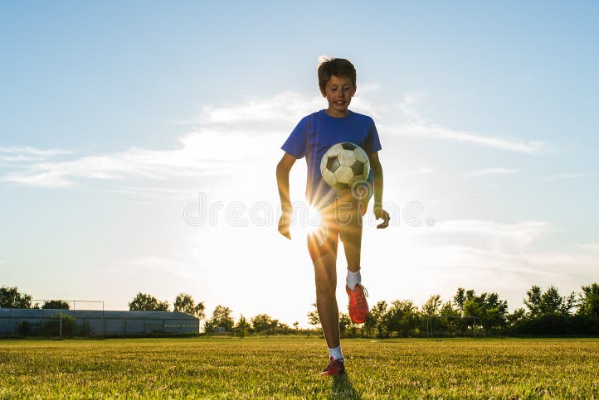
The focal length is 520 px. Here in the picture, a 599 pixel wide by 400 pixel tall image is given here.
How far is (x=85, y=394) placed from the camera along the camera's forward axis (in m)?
3.47

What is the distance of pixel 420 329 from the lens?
171 ft

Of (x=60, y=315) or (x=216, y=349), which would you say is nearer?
(x=216, y=349)

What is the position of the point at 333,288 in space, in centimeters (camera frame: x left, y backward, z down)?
(-31, -470, 81)

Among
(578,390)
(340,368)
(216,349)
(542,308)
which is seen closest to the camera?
(578,390)

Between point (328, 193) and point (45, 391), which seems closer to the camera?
point (45, 391)

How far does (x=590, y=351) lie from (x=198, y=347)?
32.2 feet

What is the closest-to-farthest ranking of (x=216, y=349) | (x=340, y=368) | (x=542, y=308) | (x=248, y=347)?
1. (x=340, y=368)
2. (x=216, y=349)
3. (x=248, y=347)
4. (x=542, y=308)

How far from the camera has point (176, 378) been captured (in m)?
4.50

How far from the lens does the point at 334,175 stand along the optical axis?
4.64 metres

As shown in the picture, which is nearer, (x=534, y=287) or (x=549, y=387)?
(x=549, y=387)

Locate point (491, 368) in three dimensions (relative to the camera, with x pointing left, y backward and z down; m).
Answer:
(-1.98, -5.30, 1.75)

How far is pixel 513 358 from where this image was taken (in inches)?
289

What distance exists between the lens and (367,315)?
187 inches

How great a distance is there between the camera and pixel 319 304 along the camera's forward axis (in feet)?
15.6

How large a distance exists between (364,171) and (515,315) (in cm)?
6804

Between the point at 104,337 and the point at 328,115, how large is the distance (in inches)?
1954

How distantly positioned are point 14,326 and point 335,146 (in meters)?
72.9

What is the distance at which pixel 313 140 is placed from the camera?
498 cm

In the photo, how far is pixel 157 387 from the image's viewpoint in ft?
12.7

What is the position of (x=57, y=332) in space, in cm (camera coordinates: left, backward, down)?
(2589, -5596, 1421)

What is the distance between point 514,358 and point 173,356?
16.7 feet

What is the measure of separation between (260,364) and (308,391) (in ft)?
7.97
